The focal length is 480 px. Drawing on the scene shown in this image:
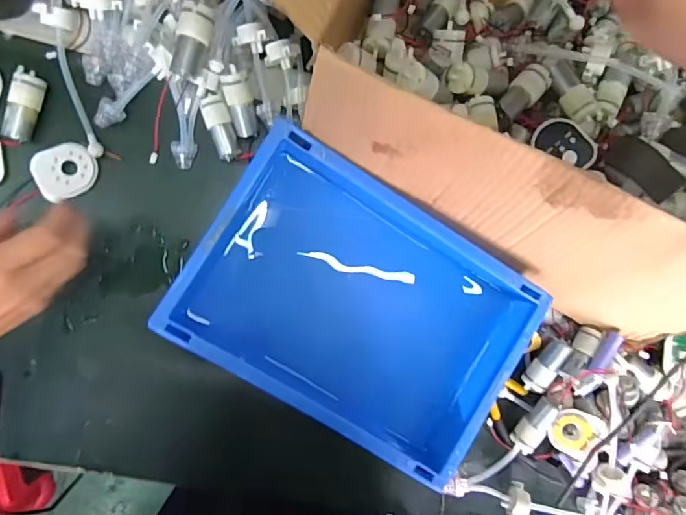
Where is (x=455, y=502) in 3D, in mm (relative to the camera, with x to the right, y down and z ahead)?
(129, 280, 551)

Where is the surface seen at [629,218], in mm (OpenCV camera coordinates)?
(221, -30, 371)

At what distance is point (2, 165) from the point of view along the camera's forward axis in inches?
18.51

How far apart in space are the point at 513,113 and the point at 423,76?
0.343ft

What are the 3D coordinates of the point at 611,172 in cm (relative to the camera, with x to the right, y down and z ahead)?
(26.0, -8.2, 46.8)

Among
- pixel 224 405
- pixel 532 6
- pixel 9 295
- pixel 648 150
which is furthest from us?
pixel 224 405

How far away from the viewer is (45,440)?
0.48m

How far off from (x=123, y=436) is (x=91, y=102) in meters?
0.34

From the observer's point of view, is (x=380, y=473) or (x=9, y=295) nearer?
(x=9, y=295)

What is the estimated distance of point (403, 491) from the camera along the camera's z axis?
1.790ft

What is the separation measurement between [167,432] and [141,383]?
2.50 inches

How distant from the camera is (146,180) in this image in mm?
486

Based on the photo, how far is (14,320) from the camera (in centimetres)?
37.0

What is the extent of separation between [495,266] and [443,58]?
198mm

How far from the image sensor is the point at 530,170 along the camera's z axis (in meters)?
0.36

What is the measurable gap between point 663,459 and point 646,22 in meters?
0.52

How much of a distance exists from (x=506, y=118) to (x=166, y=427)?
47.4 centimetres

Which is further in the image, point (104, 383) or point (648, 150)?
point (104, 383)

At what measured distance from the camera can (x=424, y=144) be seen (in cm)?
37.8

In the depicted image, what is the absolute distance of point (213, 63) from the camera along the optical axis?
454 mm

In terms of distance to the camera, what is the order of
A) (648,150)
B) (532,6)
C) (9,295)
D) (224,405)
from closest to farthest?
(9,295) < (648,150) < (532,6) < (224,405)

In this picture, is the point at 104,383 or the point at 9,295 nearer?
the point at 9,295

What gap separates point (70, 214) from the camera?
369 millimetres
